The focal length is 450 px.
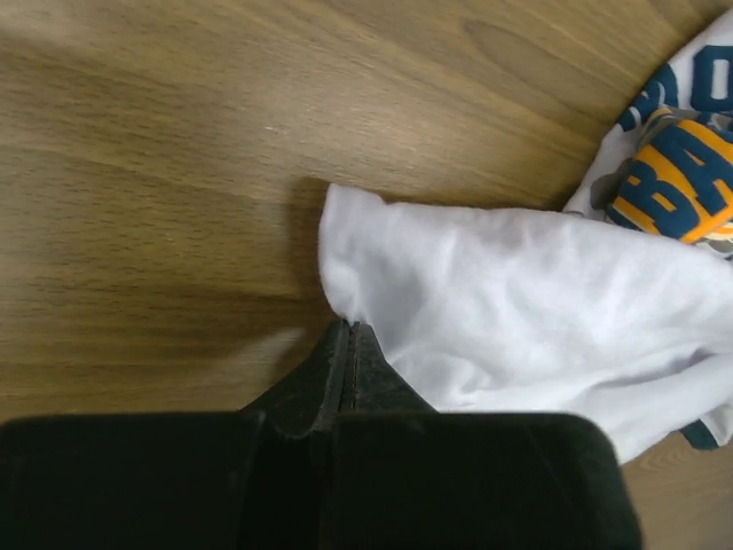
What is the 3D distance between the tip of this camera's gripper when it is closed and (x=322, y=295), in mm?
17

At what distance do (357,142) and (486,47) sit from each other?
0.186 feet

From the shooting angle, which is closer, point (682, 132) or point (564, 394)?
point (682, 132)

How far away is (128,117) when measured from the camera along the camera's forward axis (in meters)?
0.111

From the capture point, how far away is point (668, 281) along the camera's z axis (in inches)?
5.73

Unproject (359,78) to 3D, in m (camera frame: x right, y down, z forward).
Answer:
(-0.003, -0.061, 0.135)

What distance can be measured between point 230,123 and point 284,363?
82 millimetres

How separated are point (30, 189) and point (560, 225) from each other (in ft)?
0.478

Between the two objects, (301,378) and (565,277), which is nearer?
(301,378)

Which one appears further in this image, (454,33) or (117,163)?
(454,33)

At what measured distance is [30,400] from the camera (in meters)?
0.124

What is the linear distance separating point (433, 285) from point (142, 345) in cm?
8.8

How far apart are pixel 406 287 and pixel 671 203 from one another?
9.9 cm

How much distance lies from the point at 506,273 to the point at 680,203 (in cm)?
7.2

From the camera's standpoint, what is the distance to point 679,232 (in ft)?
0.493

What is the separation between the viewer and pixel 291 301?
0.151 m

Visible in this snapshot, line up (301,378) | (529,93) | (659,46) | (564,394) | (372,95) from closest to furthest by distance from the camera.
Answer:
1. (301,378)
2. (372,95)
3. (529,93)
4. (659,46)
5. (564,394)

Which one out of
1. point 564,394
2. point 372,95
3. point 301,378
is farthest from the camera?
point 564,394

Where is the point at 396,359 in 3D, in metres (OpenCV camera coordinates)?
(0.009, 0.027, 0.154)

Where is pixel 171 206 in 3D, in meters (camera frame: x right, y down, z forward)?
(-0.055, -0.021, 0.123)

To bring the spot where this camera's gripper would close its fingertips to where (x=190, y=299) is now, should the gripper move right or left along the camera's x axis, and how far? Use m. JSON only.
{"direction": "left", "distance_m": 0.048}

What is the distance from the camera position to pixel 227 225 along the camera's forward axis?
0.434 feet

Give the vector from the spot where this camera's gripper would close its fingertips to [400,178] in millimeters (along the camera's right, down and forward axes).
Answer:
(16, -52, 4)

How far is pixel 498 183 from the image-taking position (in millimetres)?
175

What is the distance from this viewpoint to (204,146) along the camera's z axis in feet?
0.399

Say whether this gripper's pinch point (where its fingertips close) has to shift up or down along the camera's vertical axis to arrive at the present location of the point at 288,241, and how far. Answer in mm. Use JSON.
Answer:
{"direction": "up", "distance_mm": 29}

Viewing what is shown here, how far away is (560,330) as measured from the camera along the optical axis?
0.470ft
